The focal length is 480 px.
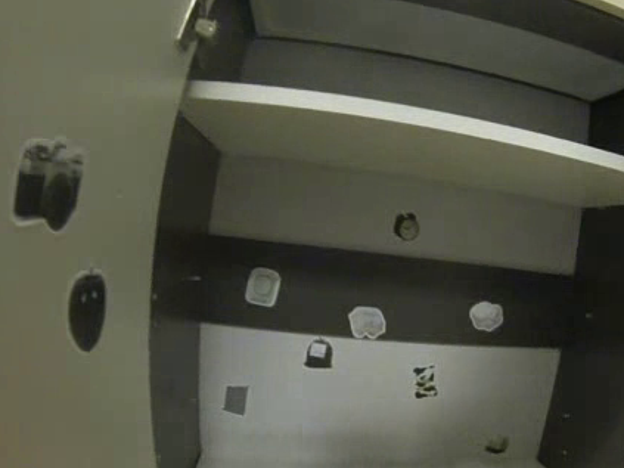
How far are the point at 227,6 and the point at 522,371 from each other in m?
0.596

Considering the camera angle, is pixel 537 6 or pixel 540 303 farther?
pixel 540 303

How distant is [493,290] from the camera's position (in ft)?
1.830

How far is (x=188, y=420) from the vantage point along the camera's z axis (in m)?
0.485

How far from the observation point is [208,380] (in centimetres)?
55.3

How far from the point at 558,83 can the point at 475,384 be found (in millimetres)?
465

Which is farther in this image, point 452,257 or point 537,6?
point 452,257

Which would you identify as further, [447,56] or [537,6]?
[447,56]

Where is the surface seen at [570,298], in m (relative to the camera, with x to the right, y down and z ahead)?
(0.344, 0.096, 0.558)

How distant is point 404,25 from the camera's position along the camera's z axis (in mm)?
457

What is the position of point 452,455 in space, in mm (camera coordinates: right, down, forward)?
(181, 346, 561)

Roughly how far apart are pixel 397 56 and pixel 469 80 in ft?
0.327

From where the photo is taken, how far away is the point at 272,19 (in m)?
0.485

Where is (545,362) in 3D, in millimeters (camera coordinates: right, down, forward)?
(312, 198, 561)

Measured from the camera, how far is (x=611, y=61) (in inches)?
16.23

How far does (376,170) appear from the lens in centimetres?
52.5

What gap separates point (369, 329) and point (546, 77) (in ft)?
1.390

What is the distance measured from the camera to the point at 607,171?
32.4 cm

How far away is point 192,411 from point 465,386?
0.349 m

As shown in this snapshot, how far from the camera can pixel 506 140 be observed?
30.7cm

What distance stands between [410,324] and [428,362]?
63 mm
